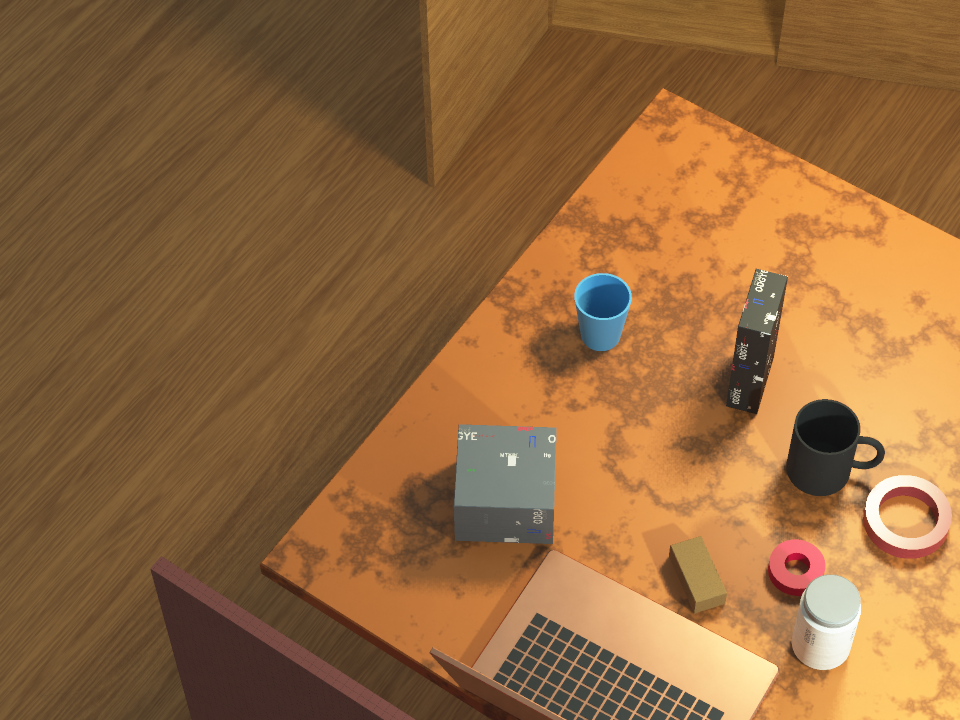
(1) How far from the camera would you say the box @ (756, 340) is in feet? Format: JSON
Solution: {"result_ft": 9.4}
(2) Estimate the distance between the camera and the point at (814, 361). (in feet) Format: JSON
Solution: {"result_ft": 10.0}
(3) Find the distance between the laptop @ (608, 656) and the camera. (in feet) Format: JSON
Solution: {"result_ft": 9.1}
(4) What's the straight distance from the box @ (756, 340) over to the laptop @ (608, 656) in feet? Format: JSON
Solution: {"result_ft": 1.4}
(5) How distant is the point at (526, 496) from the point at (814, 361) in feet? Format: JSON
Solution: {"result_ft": 1.6}
